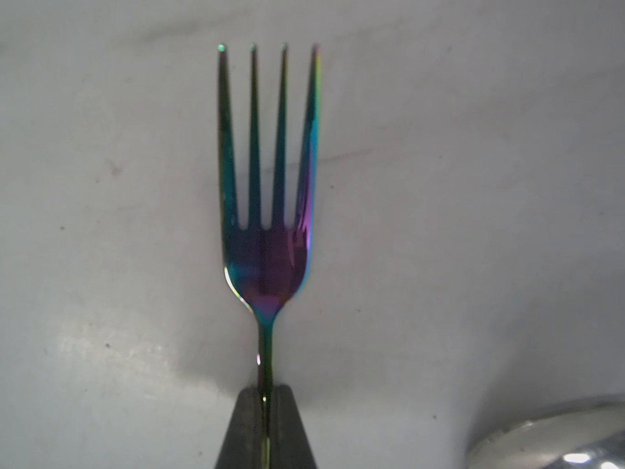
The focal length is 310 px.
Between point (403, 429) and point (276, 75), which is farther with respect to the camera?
point (403, 429)

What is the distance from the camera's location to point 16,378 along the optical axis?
8.1 centimetres

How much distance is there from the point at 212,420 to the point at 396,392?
0.059m

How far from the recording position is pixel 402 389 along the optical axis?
10.2 cm

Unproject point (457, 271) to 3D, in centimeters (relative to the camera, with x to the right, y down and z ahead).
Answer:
(4.1, 1.0, 9.5)

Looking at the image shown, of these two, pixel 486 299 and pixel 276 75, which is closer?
pixel 276 75

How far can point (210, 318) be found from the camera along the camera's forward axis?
8.6 centimetres

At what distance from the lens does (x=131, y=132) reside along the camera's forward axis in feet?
0.235

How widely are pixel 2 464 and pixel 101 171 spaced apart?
98mm

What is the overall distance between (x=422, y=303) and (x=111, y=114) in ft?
0.321

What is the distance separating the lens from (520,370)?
107 millimetres

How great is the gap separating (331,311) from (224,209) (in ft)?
0.136

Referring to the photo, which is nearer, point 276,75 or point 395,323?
point 276,75

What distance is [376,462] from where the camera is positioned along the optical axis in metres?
0.108

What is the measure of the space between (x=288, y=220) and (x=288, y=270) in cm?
1.3

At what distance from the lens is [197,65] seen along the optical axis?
71 millimetres

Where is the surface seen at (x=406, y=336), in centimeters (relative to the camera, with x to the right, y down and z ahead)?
(2.7, 2.9, 9.8)

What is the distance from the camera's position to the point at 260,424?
0.256 feet

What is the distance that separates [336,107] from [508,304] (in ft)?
0.242

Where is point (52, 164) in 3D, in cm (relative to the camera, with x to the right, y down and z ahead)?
(-6.7, -1.7, 7.0)

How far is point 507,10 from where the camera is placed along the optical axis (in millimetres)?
81
